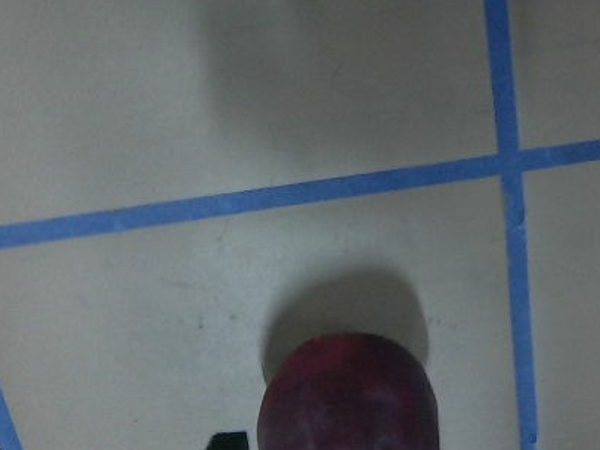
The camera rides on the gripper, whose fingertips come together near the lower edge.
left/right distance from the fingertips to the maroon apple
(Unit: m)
0.034 m left.
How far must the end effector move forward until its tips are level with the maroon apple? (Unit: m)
Around 0.092 m.
